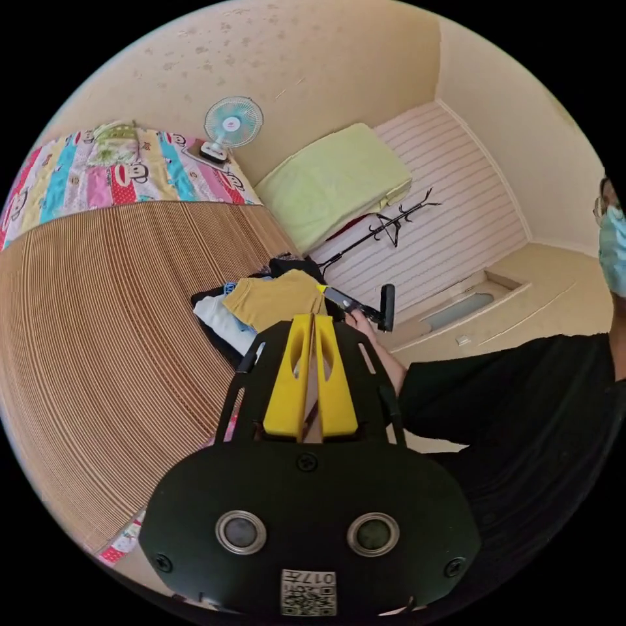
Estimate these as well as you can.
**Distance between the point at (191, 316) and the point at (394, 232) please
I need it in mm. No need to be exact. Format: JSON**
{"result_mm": 2074}

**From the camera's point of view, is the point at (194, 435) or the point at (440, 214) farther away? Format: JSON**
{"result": "point at (440, 214)"}

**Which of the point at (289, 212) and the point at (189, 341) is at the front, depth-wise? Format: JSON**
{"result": "point at (189, 341)"}

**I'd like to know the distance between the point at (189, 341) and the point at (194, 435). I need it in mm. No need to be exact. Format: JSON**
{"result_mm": 242}

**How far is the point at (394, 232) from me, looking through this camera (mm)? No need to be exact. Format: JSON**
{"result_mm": 1805}

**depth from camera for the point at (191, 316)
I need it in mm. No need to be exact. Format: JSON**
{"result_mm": 446}

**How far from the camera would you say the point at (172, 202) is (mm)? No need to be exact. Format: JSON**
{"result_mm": 489}

